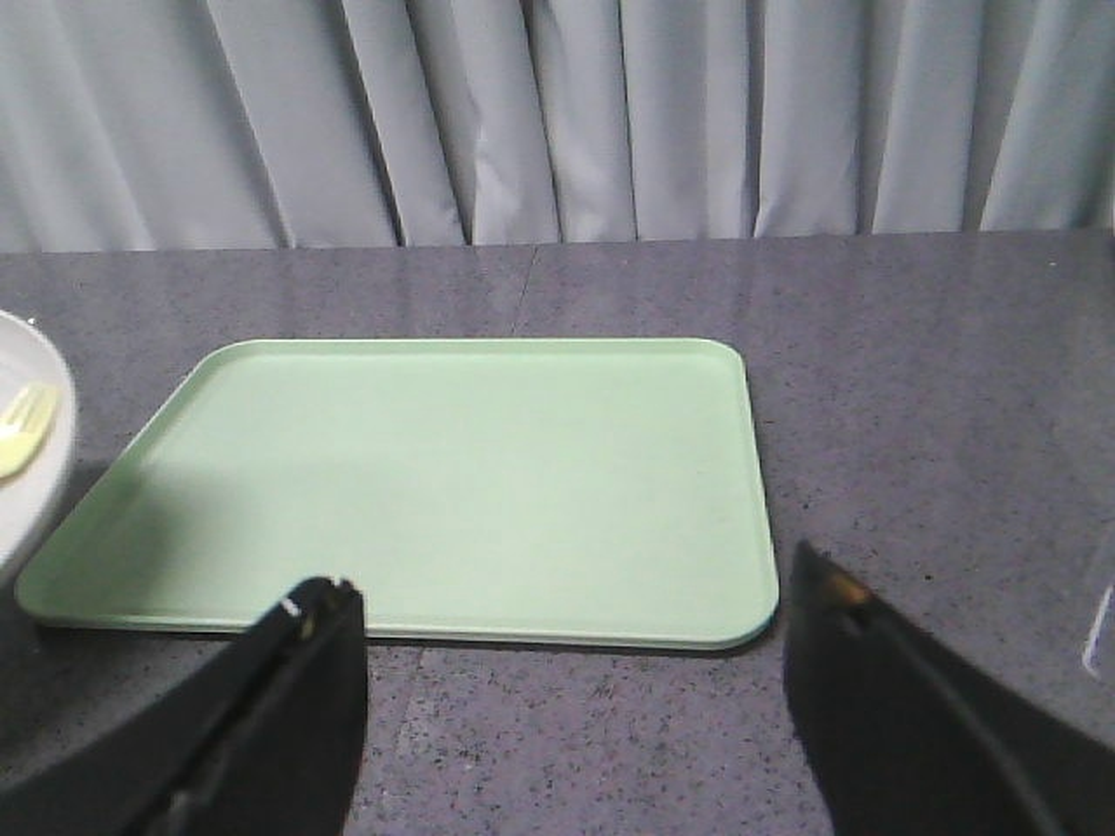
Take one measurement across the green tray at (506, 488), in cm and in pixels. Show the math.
Real size ≈ 37.8 cm
Edges: (105, 473), (762, 496)
Apparent size = sqrt((762 - 105)^2 + (496 - 473)^2) = 657 px
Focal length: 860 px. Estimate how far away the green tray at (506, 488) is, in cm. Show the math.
Distance = focal length * real size / apparent size = 860 * 37.8 / 657 = 49.5 cm
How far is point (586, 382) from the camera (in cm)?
56.8
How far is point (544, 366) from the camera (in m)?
0.588
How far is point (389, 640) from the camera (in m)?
0.403
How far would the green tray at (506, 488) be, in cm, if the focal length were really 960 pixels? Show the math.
Distance = focal length * real size / apparent size = 960 * 37.8 / 657 = 55.2 cm
